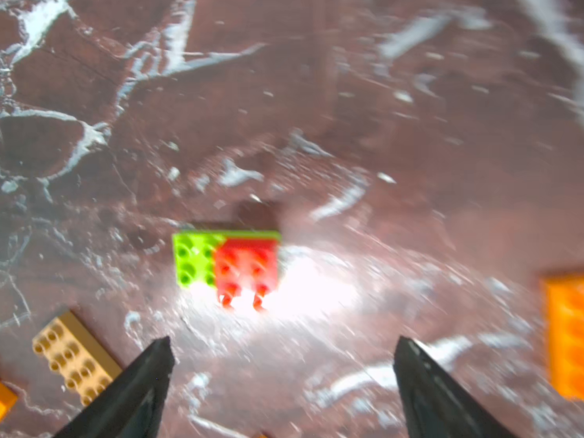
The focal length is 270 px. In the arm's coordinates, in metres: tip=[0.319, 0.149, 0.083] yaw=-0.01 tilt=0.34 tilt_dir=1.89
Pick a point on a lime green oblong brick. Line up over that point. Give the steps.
Lime green oblong brick: pixel (194, 244)
Spot straight below the gripper: (296, 270)
Error right in the picture ≈ -0.059 m
Error up in the picture ≈ 0.016 m
Picture right, in the arm's axes = (cos(yaw), sin(yaw)) = (cos(-0.01), sin(-0.01)) = (1.000, -0.010)
Picture up, in the arm's axes = (-sin(yaw), cos(yaw)) = (0.010, 1.000)
Move = error right · picture right + error up · picture up = -0.059 · (1.000, -0.010) + 0.016 · (0.010, 1.000) = (-0.059, 0.017) m
New position = tip + move = (0.319, 0.149) + (-0.059, 0.017) = (0.260, 0.166) m
Distance to move = √((-0.059)² + 0.017²) = 0.061 m
Already lined up (within 0.02 m)? 0.061 ≥ 0.02, so no
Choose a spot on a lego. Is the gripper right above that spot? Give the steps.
Lego: pixel (79, 359)
Spot straight below the gripper: (296, 270)
Error right in the picture ≈ -0.151 m
Error up in the picture ≈ -0.068 m
Picture right, in the arm's axes = (cos(yaw), sin(yaw)) = (cos(-0.01), sin(-0.01)) = (1.000, -0.010)
Picture up, in the arm's axes = (-sin(yaw), cos(yaw)) = (0.010, 1.000)
Move = error right · picture right + error up · picture up = -0.151 · (1.000, -0.010) + (-0.068) · (0.010, 1.000) = (-0.152, -0.066) m
New position = tip + move = (0.319, 0.149) + (-0.152, -0.066) = (0.167, 0.083) m
Distance to move = √((-0.152)² + (-0.066)²) = 0.166 m
Lined up (within 0.02 m)? 0.166 ≥ 0.02, so no
